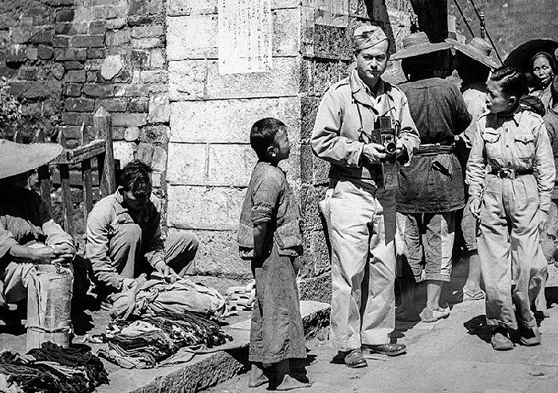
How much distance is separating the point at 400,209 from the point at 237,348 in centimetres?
216

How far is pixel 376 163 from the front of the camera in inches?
216

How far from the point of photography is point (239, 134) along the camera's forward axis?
22.8 ft

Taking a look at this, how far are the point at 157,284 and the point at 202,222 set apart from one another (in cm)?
130

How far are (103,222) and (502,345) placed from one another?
3.01 metres

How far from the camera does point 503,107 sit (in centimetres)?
575

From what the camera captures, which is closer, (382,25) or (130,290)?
(130,290)

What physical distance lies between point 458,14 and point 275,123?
1420cm

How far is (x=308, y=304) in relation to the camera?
650 centimetres

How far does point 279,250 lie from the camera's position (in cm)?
509

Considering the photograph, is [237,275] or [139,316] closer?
[139,316]

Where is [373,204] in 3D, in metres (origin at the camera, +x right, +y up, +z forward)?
(0.63, -0.05, 5.57)

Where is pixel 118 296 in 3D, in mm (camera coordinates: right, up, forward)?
(-1113, -696, 5738)

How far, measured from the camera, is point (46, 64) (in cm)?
833

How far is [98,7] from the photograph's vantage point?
802 cm

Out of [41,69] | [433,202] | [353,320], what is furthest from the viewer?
[41,69]

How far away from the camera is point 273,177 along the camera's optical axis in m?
5.07

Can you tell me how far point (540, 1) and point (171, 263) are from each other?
45.1 feet

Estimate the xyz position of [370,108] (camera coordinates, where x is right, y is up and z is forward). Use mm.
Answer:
(624, 600, 5664)

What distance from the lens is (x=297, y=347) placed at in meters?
5.10

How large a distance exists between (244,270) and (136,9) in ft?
8.88

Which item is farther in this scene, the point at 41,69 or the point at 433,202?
the point at 41,69

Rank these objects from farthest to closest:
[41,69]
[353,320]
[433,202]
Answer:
[41,69], [433,202], [353,320]
